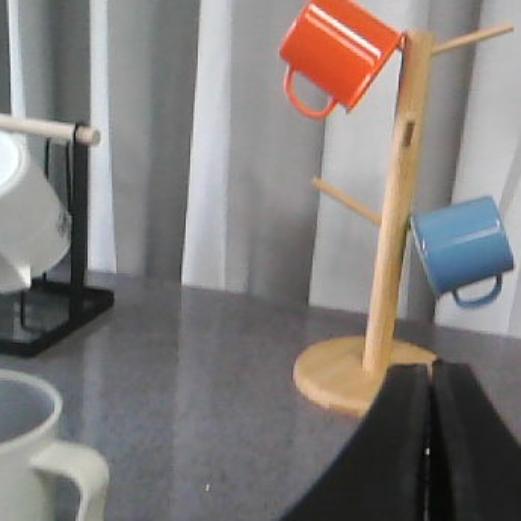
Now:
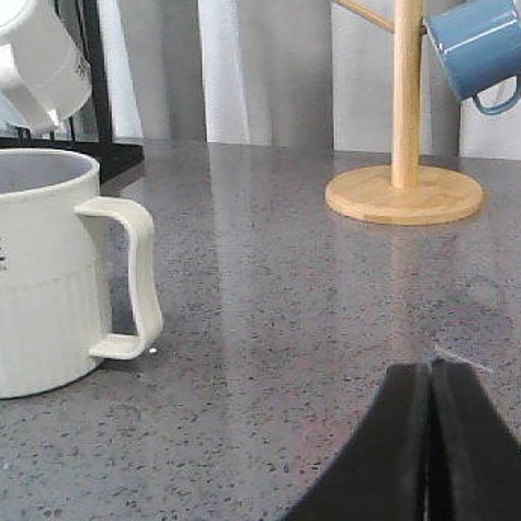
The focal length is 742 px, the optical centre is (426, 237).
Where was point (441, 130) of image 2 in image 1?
[418, 297]
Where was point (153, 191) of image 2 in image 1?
[118, 348]
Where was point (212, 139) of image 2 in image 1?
[186, 281]
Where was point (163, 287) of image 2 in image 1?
[112, 494]
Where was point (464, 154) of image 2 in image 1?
[439, 323]
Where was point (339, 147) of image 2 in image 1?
[313, 301]
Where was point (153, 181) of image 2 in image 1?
[119, 335]
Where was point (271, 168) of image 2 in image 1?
[242, 327]
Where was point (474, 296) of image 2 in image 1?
out of view
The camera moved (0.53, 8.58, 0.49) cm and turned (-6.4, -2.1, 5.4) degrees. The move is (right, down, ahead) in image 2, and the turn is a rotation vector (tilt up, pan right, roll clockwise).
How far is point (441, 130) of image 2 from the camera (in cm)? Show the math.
In image 1: (418, 297)
Lens distortion: small
Corrected for the turn = (418, 297) rotated by (6.4, 2.1, -5.4) degrees = (447, 213)
Shift in y = 213 − 130 = 83 px
Pixels from centre = 213 − 237 = -24 px
Depth = (focal length × move down − pixels from centre × move ahead) ÷ shift = (742 × 8.58 − (-24) × 0.49) ÷ 83 = (6366.36 − (-11.76)) ÷ 83 = 6378.12 ÷ 83 = 76.8 cm
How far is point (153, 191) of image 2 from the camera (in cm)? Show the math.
In image 1: (118, 348)
Lens distortion: small
Corrected for the turn = (118, 348) rotated by (6.4, 2.1, -5.4) degrees = (161, 290)
Shift in y = 290 − 191 = 99 px
Pixels from centre = 290 − 237 = 53 px
Depth = (focal length × move down − pixels from centre × move ahead) ÷ shift = (742 × 8.58 − 53 × 0.49) ÷ 99 = (6366.36 − 25.97) ÷ 99 = 6340.39 ÷ 99 = 64.0 cm
